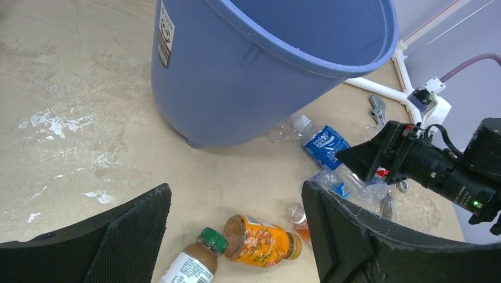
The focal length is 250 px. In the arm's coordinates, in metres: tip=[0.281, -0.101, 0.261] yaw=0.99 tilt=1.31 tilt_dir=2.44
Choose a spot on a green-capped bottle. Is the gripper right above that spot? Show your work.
Green-capped bottle: pixel (191, 266)
Where the gripper would land: (171, 230)
Gap right in the picture ≈ 0.022 m
Gap up in the picture ≈ -0.045 m
Picture right, in the arm's axes = (cos(yaw), sin(yaw)) = (cos(0.99), sin(0.99)) = (0.549, 0.836)
Picture up, in the arm's axes = (-sin(yaw), cos(yaw)) = (-0.836, 0.549)
Move = gap right * picture right + gap up * picture up = 0.022 * (0.549, 0.836) + (-0.045) * (-0.836, 0.549) = (0.050, -0.006) m
Goal = tip + move = (0.281, -0.101) + (0.050, -0.006) = (0.331, -0.107) m
Length of the move = sqrt(0.050^2 + (-0.006)^2) = 0.050 m
Lined up (within 0.02 m)? 0.050 >= 0.02, so no
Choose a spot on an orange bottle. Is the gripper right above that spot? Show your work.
Orange bottle: pixel (263, 242)
Where the gripper would land: (171, 230)
Gap right in the picture ≈ 0.113 m
Gap up in the picture ≈ -0.016 m
Picture right, in the arm's axes = (cos(yaw), sin(yaw)) = (cos(0.99), sin(0.99)) = (0.549, 0.836)
Picture up, in the arm's axes = (-sin(yaw), cos(yaw)) = (-0.836, 0.549)
Move = gap right * picture right + gap up * picture up = 0.113 * (0.549, 0.836) + (-0.016) * (-0.836, 0.549) = (0.075, 0.086) m
Goal = tip + move = (0.281, -0.101) + (0.075, 0.086) = (0.356, -0.015) m
Length of the move = sqrt(0.075^2 + 0.086^2) = 0.114 m
Lined up (within 0.02 m)? 0.114 >= 0.02, so no
